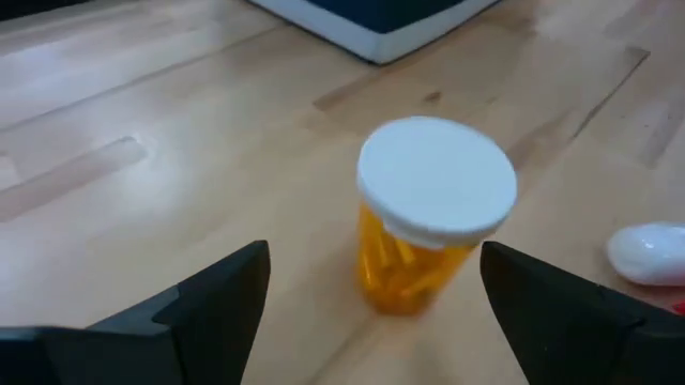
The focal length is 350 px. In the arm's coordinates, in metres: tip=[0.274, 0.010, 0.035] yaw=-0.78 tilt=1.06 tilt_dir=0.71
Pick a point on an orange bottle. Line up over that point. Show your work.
Orange bottle: at (436, 175)
Where the gripper would land: (377, 256)
Error right in the image ≈ 0.011 m
Error up in the image ≈ 0.010 m
Image right, in the arm's axes = (cos(yaw), sin(yaw)) = (cos(-0.78), sin(-0.78)) = (0.711, -0.703)
Image up, in the arm's axes = (-sin(yaw), cos(yaw)) = (0.703, 0.711)
Move = error right × image right + error up × image up = 0.011 × (0.711, -0.703) + 0.010 × (0.703, 0.711) = (0.015, -0.001) m
New position = tip + move = (0.274, 0.010) + (0.015, -0.001) = (0.289, 0.009) m
Distance to move = √(0.015² + (-0.001)²) = 0.015 m
Already lined up (within 0.02 m)? 0.015 < 0.02, so yes
